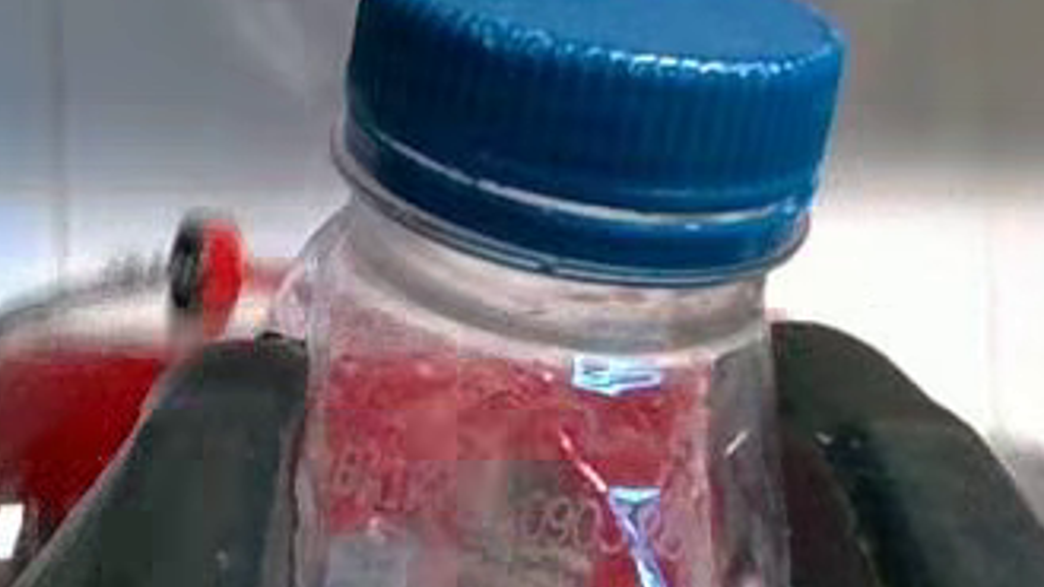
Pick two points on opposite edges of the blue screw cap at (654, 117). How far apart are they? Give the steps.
Real size ≈ 2.8 cm
Edge pixels: (350, 57), (826, 152)
Apparent size = √((826 - 350)² + (152 - 57)²) = 485 px
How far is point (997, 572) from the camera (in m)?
0.065
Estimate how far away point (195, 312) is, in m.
0.451
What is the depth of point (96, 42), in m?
0.453
